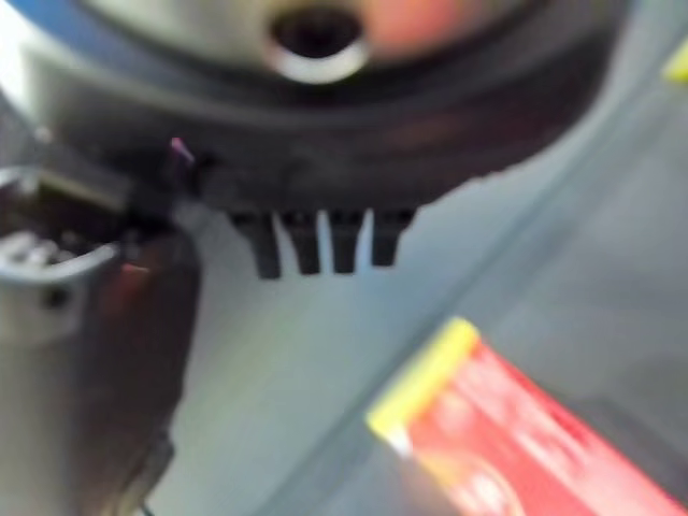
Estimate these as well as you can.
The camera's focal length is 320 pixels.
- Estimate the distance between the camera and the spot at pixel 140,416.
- Approximately 8.3 cm
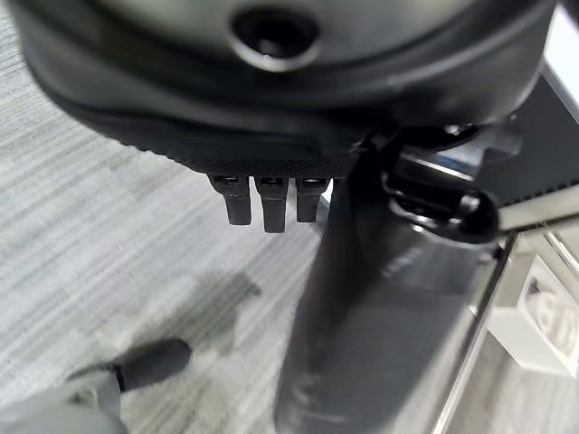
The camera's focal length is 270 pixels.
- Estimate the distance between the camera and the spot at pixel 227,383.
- Approximately 56.6 cm
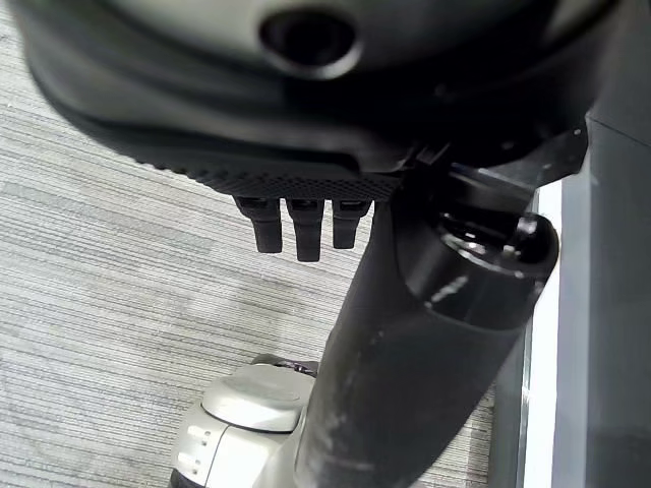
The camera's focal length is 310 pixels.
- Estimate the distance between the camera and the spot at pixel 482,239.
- Approximately 6.3 cm
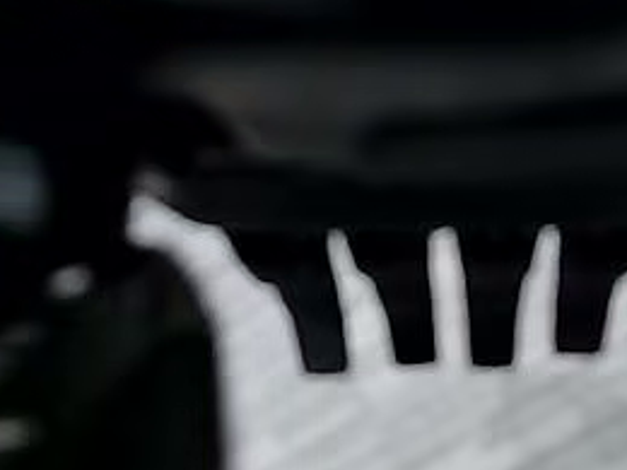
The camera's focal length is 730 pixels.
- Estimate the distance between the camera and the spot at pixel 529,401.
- Approximately 59.8 cm
